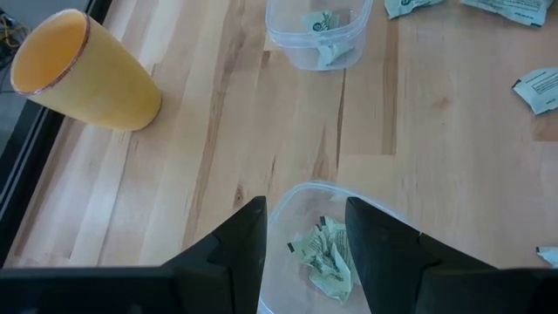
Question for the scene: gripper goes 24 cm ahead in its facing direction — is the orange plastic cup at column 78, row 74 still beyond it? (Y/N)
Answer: N.
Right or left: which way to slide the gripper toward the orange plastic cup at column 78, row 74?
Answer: Left.
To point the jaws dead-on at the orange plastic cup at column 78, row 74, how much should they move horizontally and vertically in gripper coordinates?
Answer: Left by 17.1 cm / up by 4.3 cm.
